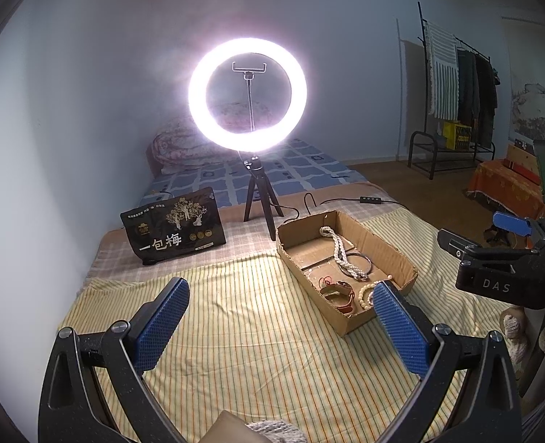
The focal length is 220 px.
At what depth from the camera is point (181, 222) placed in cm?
49.1

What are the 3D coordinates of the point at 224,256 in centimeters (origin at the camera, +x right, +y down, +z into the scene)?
(-11.2, 8.0, 50.7)

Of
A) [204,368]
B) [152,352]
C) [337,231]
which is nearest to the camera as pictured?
[152,352]

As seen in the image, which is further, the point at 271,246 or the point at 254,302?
the point at 271,246

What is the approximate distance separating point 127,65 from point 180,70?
0.593 meters

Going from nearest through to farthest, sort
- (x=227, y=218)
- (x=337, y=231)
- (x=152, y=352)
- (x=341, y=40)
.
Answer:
1. (x=152, y=352)
2. (x=337, y=231)
3. (x=227, y=218)
4. (x=341, y=40)

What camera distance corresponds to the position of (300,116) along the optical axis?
1.538 feet

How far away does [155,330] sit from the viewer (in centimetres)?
7.0

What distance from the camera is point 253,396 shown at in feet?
0.777

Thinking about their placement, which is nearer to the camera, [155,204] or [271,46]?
[271,46]

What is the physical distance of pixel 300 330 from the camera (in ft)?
1.064

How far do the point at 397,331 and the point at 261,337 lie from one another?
289 millimetres

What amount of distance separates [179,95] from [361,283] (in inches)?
63.03

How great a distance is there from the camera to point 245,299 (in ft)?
1.290

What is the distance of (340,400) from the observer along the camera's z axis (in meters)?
0.215

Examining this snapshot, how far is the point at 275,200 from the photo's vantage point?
61.0 cm

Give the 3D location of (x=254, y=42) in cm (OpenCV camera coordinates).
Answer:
(-3.9, -35.9, 34.2)

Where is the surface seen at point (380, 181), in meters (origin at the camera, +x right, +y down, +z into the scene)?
(0.873, -0.319, 1.639)

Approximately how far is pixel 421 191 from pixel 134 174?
1.878m

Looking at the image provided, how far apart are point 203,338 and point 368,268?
339mm

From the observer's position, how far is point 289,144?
151.0 centimetres

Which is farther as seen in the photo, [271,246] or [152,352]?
[271,246]

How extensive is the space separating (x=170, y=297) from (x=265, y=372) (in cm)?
26.1
